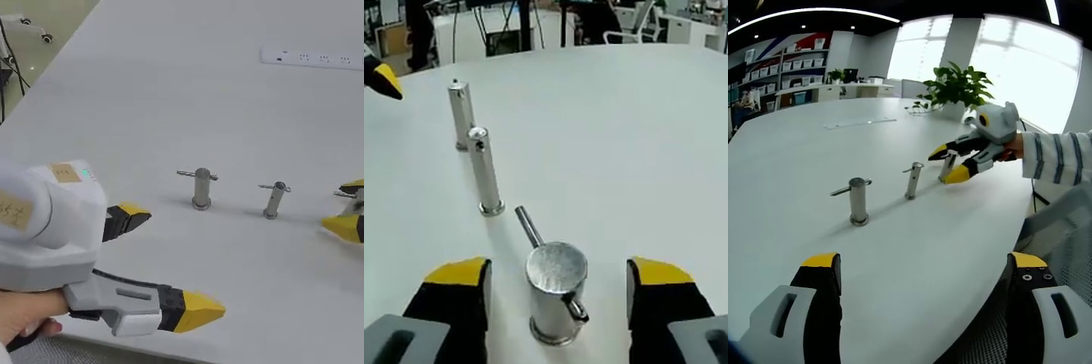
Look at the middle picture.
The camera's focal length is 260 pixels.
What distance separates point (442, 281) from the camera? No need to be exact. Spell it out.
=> Nine centimetres
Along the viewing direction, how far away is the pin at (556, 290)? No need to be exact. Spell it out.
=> Seven centimetres
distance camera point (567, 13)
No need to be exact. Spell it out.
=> One hundred eighty centimetres
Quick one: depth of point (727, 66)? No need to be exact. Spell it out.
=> Fifty-six centimetres
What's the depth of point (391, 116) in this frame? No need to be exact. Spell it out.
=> Thirty-one centimetres
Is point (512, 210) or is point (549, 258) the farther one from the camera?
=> Point (512, 210)
